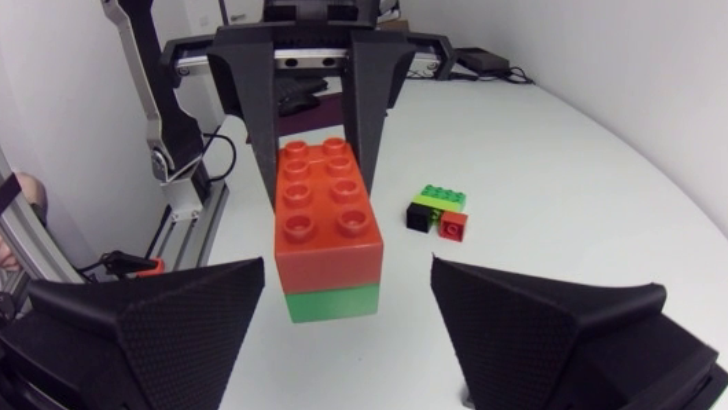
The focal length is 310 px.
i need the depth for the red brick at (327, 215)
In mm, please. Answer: 97 mm
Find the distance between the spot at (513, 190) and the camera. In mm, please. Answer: 459 mm
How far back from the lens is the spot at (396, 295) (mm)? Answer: 340 mm
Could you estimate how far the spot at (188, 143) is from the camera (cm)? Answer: 40.5 cm
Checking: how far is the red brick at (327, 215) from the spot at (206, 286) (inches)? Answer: 1.7 in
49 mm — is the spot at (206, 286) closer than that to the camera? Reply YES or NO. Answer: NO
